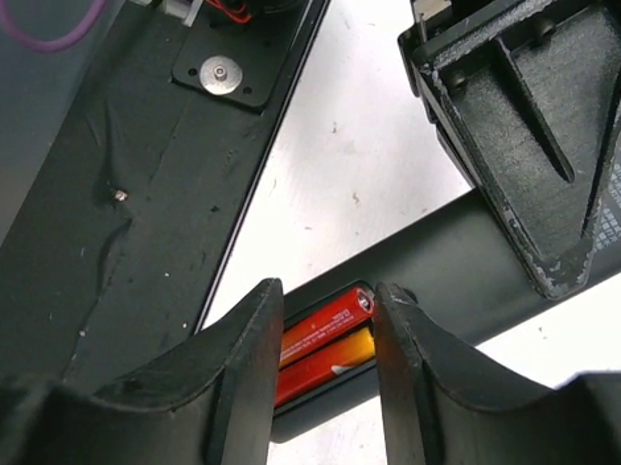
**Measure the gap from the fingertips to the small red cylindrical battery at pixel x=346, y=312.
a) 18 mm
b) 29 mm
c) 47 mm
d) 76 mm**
a)

